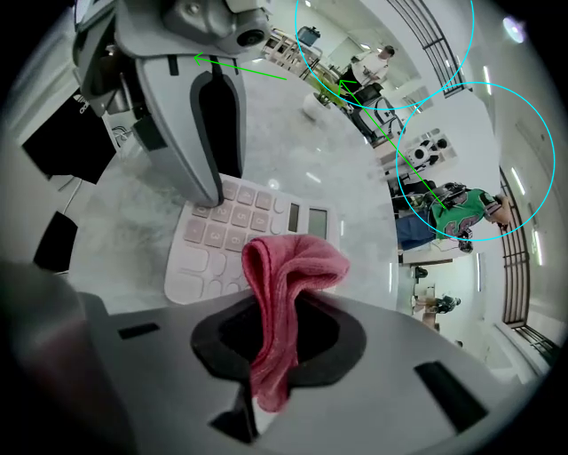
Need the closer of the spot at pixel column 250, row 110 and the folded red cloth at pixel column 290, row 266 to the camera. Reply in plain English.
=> The folded red cloth at pixel column 290, row 266, I think.
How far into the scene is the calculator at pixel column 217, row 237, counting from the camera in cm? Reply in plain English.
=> Depth: 10.3cm.
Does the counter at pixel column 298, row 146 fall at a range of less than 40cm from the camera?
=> Yes.
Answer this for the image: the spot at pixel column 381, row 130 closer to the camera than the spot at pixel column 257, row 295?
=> No.
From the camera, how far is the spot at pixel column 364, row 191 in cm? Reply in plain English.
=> It's 30.6cm away.
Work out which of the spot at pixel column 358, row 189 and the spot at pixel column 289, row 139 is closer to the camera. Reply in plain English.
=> I'd say the spot at pixel column 289, row 139.
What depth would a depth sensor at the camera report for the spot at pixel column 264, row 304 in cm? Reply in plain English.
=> About 7.3cm.
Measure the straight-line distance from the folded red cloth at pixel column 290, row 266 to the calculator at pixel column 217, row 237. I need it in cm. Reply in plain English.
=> approx 6.3cm
